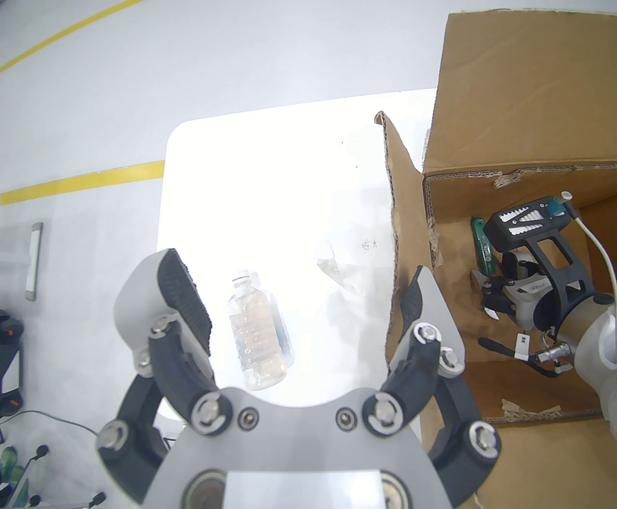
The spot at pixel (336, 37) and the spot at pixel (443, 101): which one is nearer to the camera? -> the spot at pixel (443, 101)
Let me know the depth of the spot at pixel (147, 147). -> 125.6 cm
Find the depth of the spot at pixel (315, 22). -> 115.0 cm
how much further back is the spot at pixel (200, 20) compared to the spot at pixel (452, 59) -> 113.3 cm
